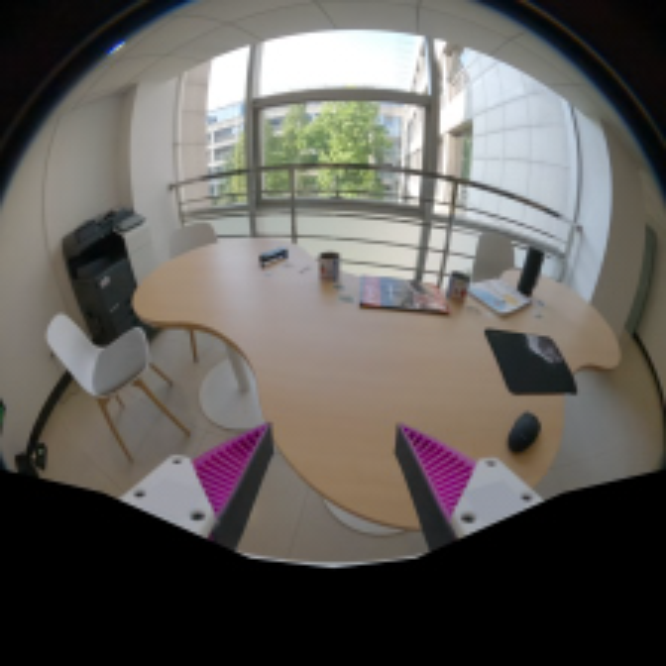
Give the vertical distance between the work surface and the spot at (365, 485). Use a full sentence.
Relative to the work surface, the height of the spot at (365, 485) is 0.0 cm.
